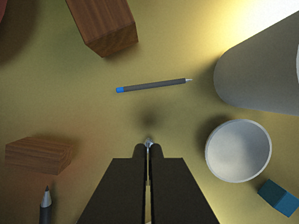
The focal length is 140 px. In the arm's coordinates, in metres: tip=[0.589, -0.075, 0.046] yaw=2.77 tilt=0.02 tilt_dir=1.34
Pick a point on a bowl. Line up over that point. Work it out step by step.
Bowl: pixel (237, 150)
Spot straight below the gripper: (147, 135)
Gap right in the image: about 0.132 m
Gap up in the image: about -0.023 m
Image right, in the arm's axes = (cos(yaw), sin(yaw)) = (cos(2.77), sin(2.77)) = (-0.932, 0.363)
Image up, in the arm's axes = (-sin(yaw), cos(yaw)) = (-0.363, -0.932)
Move = gap right * image right + gap up * image up = 0.132 * (-0.932, 0.363) + (-0.023) * (-0.363, -0.932) = (-0.115, 0.069) m
Target = tip + move = (0.589, -0.075) + (-0.115, 0.069) = (0.474, -0.006) m
Distance to move = sqrt((-0.115)^2 + 0.069^2) = 0.134 m
Lined up already (within 0.02 m)? 0.134 >= 0.02, so no
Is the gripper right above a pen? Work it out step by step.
Pen: pixel (152, 85)
Spot straight below the gripper: (147, 135)
Gap right in the image: about 0.007 m
Gap up in the image: about 0.071 m
Image right, in the arm's axes = (cos(yaw), sin(yaw)) = (cos(2.77), sin(2.77)) = (-0.932, 0.363)
Image up, in the arm's axes = (-sin(yaw), cos(yaw)) = (-0.363, -0.932)
Move = gap right * image right + gap up * image up = 0.007 * (-0.932, 0.363) + 0.071 * (-0.363, -0.932) = (-0.032, -0.064) m
Target = tip + move = (0.589, -0.075) + (-0.032, -0.064) = (0.557, -0.139) m
Distance to move = sqrt((-0.032)^2 + (-0.064)^2) = 0.072 m
Lined up (within 0.02 m)? 0.072 >= 0.02, so no
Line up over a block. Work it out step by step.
Block: pixel (278, 198)
Spot straight below the gripper: (147, 135)
Gap right in the image: about 0.178 m
Gap up in the image: about -0.081 m
Image right, in the arm's axes = (cos(yaw), sin(yaw)) = (cos(2.77), sin(2.77)) = (-0.932, 0.363)
Image up, in the arm's axes = (-sin(yaw), cos(yaw)) = (-0.363, -0.932)
Move = gap right * image right + gap up * image up = 0.178 * (-0.932, 0.363) + (-0.081) * (-0.363, -0.932) = (-0.136, 0.140) m
Target = tip + move = (0.589, -0.075) + (-0.136, 0.140) = (0.453, 0.065) m
Distance to move = sqrt((-0.136)^2 + 0.140^2) = 0.195 m
Lined up already (within 0.02 m)? 0.195 >= 0.02, so no
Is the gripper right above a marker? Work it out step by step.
Marker: pixel (45, 208)
Spot straight below the gripper: (147, 135)
Gap right in the image: about -0.147 m
Gap up in the image: about -0.105 m
Image right, in the arm's axes = (cos(yaw), sin(yaw)) = (cos(2.77), sin(2.77)) = (-0.932, 0.363)
Image up, in the arm's axes = (-sin(yaw), cos(yaw)) = (-0.363, -0.932)
Move = gap right * image right + gap up * image up = -0.147 * (-0.932, 0.363) + (-0.105) * (-0.363, -0.932) = (0.175, 0.044) m
Target = tip + move = (0.589, -0.075) + (0.175, 0.044) = (0.764, -0.031) m
Distance to move = sqrt(0.175^2 + 0.044^2) = 0.180 m
Lined up (within 0.02 m)? 0.180 >= 0.02, so no
